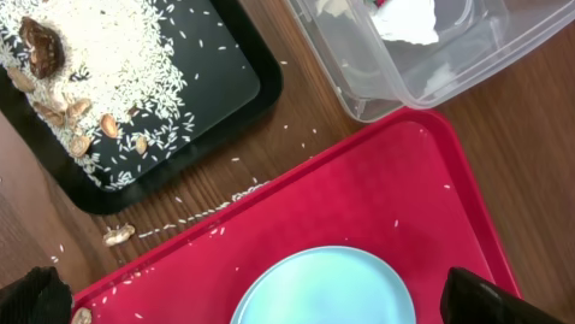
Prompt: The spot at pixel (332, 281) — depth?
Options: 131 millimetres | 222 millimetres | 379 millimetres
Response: 379 millimetres

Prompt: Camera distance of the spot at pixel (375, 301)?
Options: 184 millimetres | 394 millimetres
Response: 394 millimetres

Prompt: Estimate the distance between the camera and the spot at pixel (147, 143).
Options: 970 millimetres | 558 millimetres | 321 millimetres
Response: 321 millimetres

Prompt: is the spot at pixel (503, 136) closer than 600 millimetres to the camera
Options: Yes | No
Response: Yes

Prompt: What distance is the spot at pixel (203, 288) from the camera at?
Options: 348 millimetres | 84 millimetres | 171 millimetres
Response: 348 millimetres

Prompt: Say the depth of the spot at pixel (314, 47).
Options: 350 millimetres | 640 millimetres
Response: 350 millimetres

